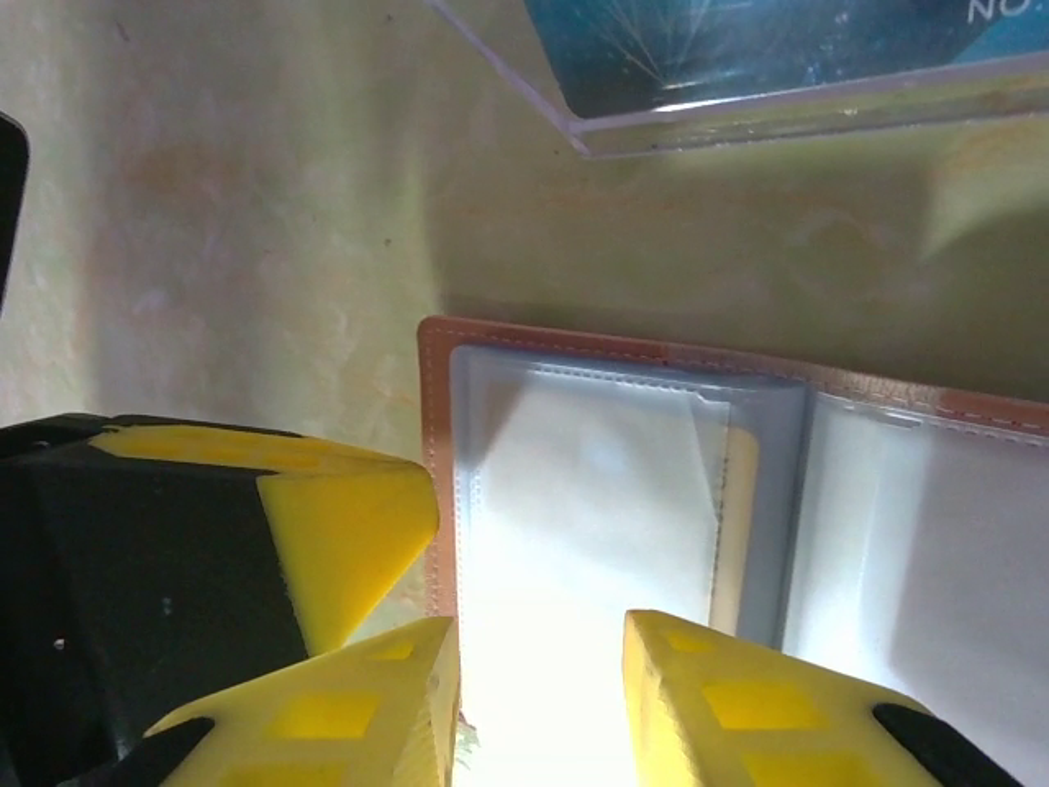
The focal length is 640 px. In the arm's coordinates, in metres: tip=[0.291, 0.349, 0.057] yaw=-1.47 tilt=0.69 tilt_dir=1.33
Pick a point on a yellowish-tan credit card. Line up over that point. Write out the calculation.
Yellowish-tan credit card: at (743, 509)
Where the gripper would land: (634, 570)
Offset right in the picture ≈ 0.019 m
Offset up in the picture ≈ 0.015 m
Picture right, in the arm's axes = (cos(yaw), sin(yaw)) = (cos(-1.47), sin(-1.47)) = (0.101, -0.995)
Picture up, in the arm's axes = (-sin(yaw), cos(yaw)) = (0.995, 0.101)
Move = offset right · picture right + offset up · picture up = 0.019 · (0.101, -0.995) + 0.015 · (0.995, 0.101) = (0.017, -0.017) m
New position = tip + move = (0.291, 0.349) + (0.017, -0.017) = (0.308, 0.332) m
Distance to move = √(0.017² + (-0.017)²) = 0.024 m
Lined up to begin with (within 0.02 m)? 0.024 ≥ 0.02, so no
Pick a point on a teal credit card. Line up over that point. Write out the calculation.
Teal credit card: at (787, 41)
Where the gripper would land: (634, 570)
Offset right in the picture ≈ 0.023 m
Offset up in the picture ≈ 0.081 m
Picture right, in the arm's axes = (cos(yaw), sin(yaw)) = (cos(-1.47), sin(-1.47)) = (0.101, -0.995)
Picture up, in the arm's axes = (-sin(yaw), cos(yaw)) = (0.995, 0.101)
Move = offset right · picture right + offset up · picture up = 0.023 · (0.101, -0.995) + 0.081 · (0.995, 0.101) = (0.083, -0.015) m
New position = tip + move = (0.291, 0.349) + (0.083, -0.015) = (0.374, 0.334) m
Distance to move = √(0.083² + (-0.015)²) = 0.084 m
Lined up to begin with (within 0.02 m)? 0.084 ≥ 0.02, so no
